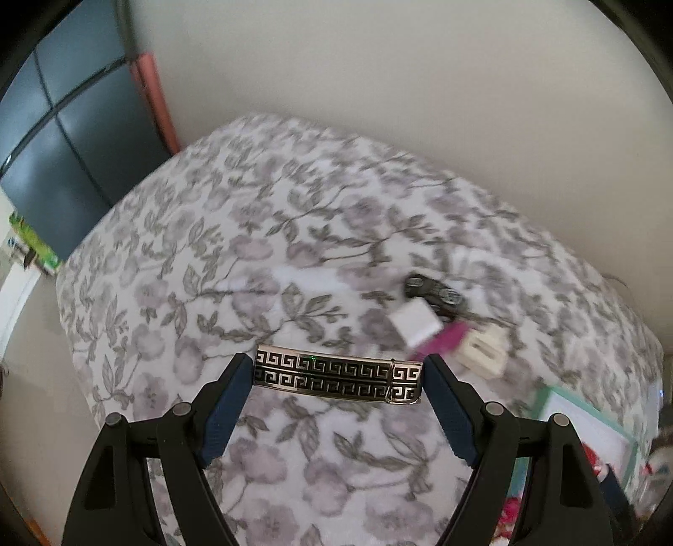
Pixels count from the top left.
**What's the range from the camera to the spot at (257,279)?
Options: 46.5 cm | 29.9 cm | 72.3 cm | 19.2 cm**
29.9 cm

**What's the z-distance of the spot at (200,152) from the camera?
Options: 49.0 cm | 81.7 cm**
49.0 cm

**State how much farther from the camera the spot at (275,274) is than the spot at (269,379).
Options: 32.3 cm | 55.6 cm | 18.7 cm**
18.7 cm

**Estimate how far from the lens the spot at (396,82) is.
Options: 62.5 cm | 11.4 cm | 35.4 cm | 20.1 cm**
35.4 cm

